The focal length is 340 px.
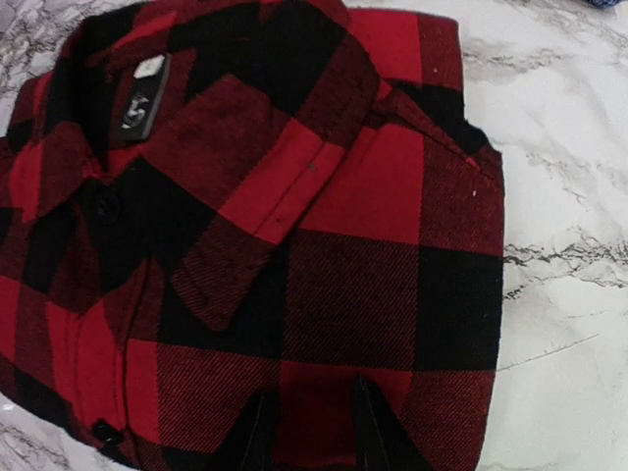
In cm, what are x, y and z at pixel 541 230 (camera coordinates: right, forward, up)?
(9.9, 11.8, 0.1)

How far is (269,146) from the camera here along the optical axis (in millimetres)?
95

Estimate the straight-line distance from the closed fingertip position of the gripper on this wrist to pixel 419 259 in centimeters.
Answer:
5.4

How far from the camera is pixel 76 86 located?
11.7cm

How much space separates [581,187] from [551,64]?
0.217ft

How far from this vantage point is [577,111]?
0.121m

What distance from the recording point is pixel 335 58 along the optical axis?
0.098 meters

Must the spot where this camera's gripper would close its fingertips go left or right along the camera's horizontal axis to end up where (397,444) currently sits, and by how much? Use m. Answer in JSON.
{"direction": "right", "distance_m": 0.019}

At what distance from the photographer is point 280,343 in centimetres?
9.1

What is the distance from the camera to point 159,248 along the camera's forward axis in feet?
0.307

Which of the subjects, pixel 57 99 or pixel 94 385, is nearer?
pixel 94 385

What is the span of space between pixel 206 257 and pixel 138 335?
33 millimetres

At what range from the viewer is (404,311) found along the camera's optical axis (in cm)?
9.1

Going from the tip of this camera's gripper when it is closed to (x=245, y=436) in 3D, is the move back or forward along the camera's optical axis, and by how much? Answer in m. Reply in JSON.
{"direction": "back", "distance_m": 0.028}

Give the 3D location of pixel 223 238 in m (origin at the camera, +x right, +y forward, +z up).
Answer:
(-0.023, 0.091, -0.002)

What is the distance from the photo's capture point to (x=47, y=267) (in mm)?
104

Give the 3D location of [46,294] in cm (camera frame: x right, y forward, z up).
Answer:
(-9.8, 10.1, -2.3)

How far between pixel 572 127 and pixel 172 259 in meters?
0.177

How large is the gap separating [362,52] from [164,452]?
148 millimetres

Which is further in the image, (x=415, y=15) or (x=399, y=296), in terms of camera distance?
(x=415, y=15)

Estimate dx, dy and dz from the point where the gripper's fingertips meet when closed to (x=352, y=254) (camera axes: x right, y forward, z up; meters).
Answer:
(0.012, 0.000, 0.046)

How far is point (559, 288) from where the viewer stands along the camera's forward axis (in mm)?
114

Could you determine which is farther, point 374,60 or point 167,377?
point 374,60

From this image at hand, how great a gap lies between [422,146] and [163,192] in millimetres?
81

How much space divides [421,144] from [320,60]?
0.042 m
